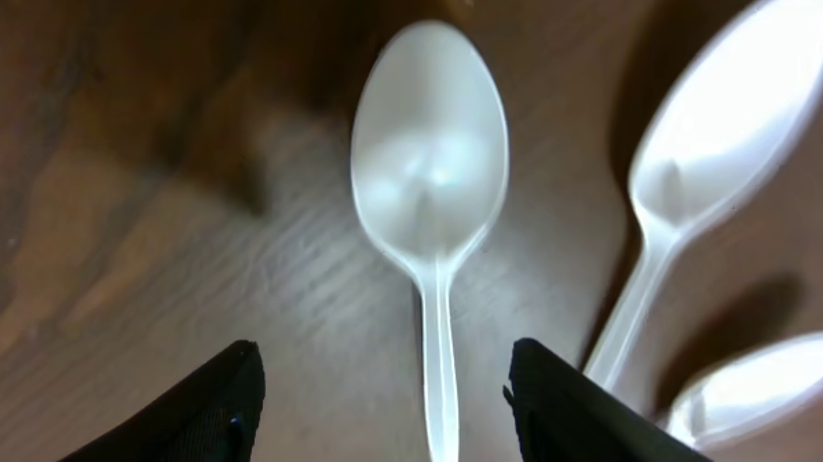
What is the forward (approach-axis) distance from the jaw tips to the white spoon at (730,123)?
About 44 mm

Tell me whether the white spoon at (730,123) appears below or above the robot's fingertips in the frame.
Above

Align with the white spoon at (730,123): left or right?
Right

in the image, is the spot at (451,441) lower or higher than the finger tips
Lower

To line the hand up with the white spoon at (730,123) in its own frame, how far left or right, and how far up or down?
92 mm right, 44 mm up

